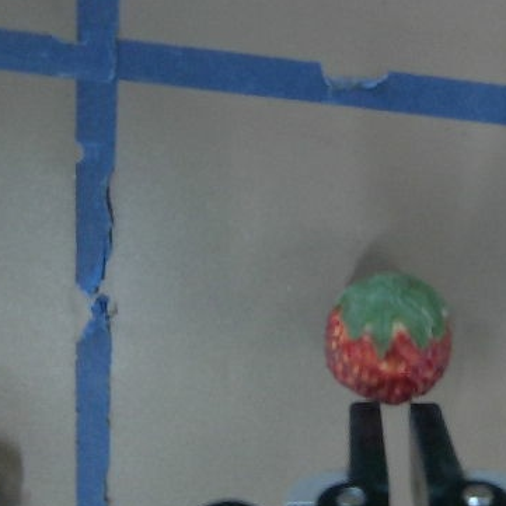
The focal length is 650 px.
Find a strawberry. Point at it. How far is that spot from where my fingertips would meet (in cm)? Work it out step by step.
Where the fingertips would meet: pixel (395, 445), depth: about 16.0 cm
Strawberry: pixel (388, 335), depth: about 15.4 cm
Forward = object depth - fingertip depth = 15.4 - 16.0 = -0.6 cm
Right of the fingertips: about -0.2 cm
Down from the fingertips: about -2.8 cm
Total distance = sqrt(forward^2 + right^2 + down^2) = sqrt((-0.6)^2 + (-0.2)^2 + (-2.8)^2) = 2.9 cm
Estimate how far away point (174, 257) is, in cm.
17.3
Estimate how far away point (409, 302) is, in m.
0.16
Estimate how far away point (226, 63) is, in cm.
15.7
